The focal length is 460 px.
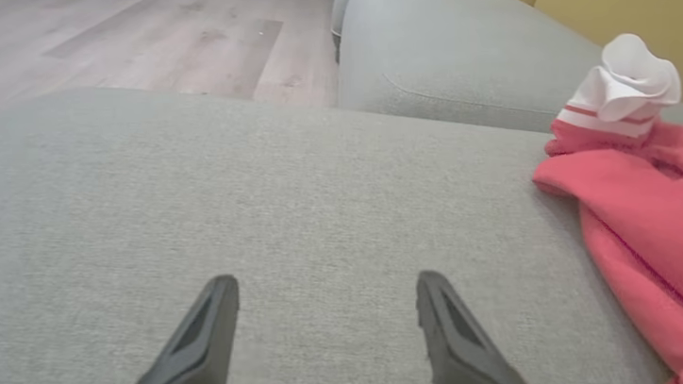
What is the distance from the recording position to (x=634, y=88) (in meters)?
0.33

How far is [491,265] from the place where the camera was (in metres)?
0.27

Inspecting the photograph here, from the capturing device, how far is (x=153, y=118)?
15.62 inches

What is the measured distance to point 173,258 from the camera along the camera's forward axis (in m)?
0.24

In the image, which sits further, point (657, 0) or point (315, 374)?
point (657, 0)

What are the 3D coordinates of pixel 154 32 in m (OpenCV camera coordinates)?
(-0.775, -0.655, 1.944)

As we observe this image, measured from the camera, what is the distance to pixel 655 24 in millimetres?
1007

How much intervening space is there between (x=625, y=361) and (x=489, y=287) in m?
0.07

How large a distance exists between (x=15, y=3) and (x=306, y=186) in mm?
2405

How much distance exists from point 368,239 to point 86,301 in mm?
156

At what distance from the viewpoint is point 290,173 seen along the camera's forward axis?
0.33m

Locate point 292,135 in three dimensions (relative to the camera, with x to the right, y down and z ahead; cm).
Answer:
(-4.2, -4.7, 39.5)

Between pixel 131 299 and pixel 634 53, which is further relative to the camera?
pixel 634 53

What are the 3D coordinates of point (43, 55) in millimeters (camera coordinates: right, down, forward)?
(-1004, -462, 1553)

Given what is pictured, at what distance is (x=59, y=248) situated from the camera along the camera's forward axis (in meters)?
0.24

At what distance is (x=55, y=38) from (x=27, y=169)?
68.42 inches

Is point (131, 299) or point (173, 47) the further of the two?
point (173, 47)

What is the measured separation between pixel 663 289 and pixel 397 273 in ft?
0.46

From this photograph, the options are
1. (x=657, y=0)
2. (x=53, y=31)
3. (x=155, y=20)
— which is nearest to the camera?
(x=657, y=0)

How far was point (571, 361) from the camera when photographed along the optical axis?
8.66 inches

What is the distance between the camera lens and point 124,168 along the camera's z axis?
32.0 cm

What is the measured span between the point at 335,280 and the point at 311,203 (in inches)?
2.85

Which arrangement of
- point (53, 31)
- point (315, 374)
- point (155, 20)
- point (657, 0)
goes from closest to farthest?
point (315, 374) → point (657, 0) → point (53, 31) → point (155, 20)
